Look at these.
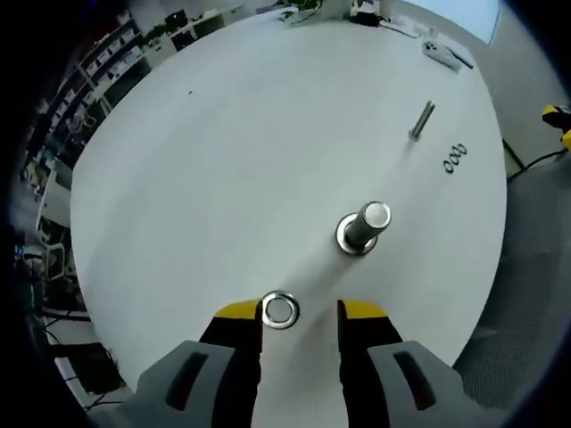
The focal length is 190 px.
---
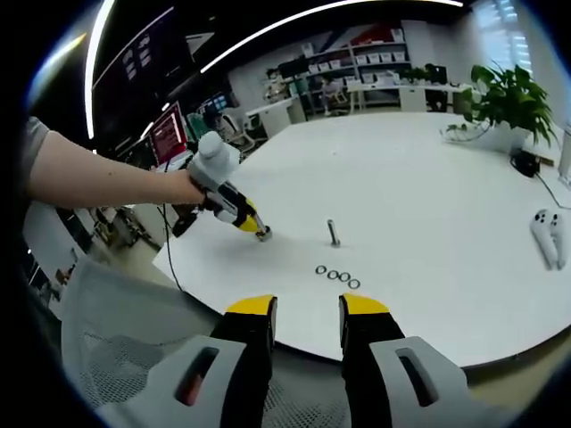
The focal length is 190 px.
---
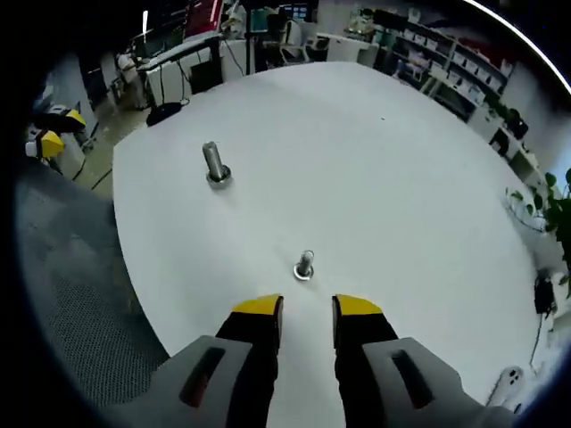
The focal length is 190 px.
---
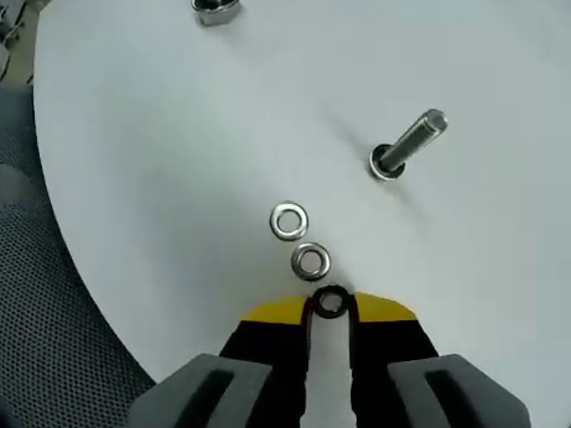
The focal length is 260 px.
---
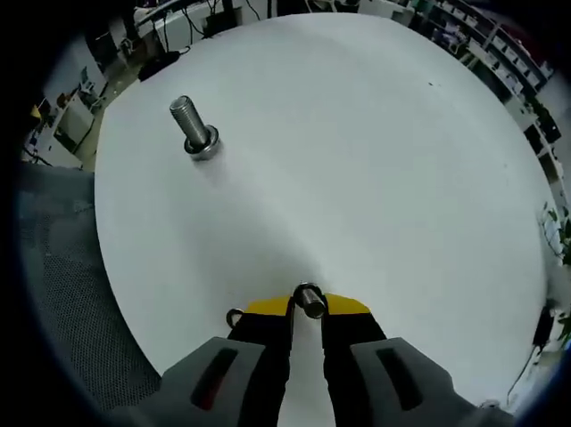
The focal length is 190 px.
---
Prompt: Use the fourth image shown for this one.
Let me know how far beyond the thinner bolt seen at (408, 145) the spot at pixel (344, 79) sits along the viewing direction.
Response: 4.5 cm

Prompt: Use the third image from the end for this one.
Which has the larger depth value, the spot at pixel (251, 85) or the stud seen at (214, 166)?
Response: The spot at pixel (251, 85)

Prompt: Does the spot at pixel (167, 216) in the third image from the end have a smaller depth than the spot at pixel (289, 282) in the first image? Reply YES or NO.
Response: NO

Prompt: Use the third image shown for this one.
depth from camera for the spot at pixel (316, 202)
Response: 24.7 cm

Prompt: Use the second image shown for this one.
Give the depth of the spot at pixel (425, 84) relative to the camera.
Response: 198.7 cm

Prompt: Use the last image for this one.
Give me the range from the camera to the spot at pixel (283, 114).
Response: 18.2 cm

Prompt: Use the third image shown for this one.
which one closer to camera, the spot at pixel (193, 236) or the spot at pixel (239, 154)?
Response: The spot at pixel (193, 236)

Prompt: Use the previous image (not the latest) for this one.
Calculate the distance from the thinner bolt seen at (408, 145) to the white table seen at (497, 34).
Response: 20.4 cm

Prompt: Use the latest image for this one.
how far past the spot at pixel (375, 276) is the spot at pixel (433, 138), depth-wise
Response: 5.0 cm

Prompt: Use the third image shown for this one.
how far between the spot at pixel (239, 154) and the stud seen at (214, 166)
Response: 7.7 cm

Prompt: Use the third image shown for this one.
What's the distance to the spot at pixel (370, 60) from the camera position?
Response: 252.5 cm

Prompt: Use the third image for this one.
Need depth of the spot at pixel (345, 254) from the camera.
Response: 21.0 cm

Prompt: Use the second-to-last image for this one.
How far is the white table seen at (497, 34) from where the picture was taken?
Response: 13.8 cm

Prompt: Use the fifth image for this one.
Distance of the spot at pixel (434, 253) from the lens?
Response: 14.3 cm

